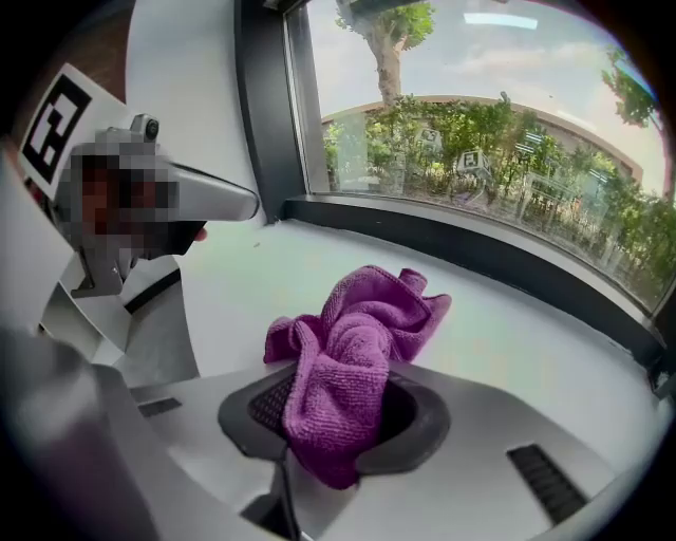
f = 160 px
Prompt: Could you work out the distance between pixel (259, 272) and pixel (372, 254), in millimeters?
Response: Approx. 176mm.

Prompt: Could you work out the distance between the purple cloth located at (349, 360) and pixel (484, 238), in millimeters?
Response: Approx. 210mm.

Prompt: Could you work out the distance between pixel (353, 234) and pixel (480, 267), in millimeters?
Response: Approx. 212mm.

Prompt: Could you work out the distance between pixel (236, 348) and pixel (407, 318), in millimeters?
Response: Approx. 161mm.

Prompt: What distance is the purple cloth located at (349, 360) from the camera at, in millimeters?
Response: Approx. 79mm.

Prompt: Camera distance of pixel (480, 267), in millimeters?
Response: Approx. 171mm.

